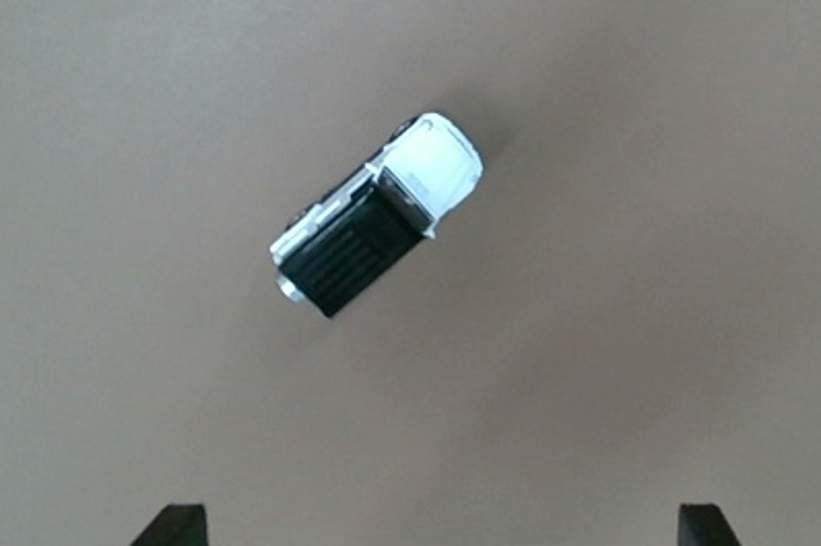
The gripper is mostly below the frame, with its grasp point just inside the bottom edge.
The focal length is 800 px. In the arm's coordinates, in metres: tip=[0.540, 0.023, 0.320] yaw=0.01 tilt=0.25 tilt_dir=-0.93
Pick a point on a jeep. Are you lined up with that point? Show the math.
Jeep: at (378, 217)
Where the gripper would land: (395, 186)
Error right in the picture ≈ -0.010 m
Error up in the picture ≈ -0.015 m
Picture right, in the arm's axes = (cos(yaw), sin(yaw)) = (cos(0.01), sin(0.01)) = (1.000, 0.010)
Picture up, in the arm's axes = (-sin(yaw), cos(yaw)) = (-0.010, 1.000)
Move = error right × picture right + error up × picture up = -0.010 × (1.000, 0.010) + (-0.015) × (-0.010, 1.000) = (-0.010, -0.015) m
Goal = tip + move = (0.540, 0.023) + (-0.010, -0.015) = (0.530, 0.008) m
Length of the move = √((-0.010)² + (-0.015)²) = 0.018 m
Lined up (within 0.02 m)? 0.018 < 0.02, so yes
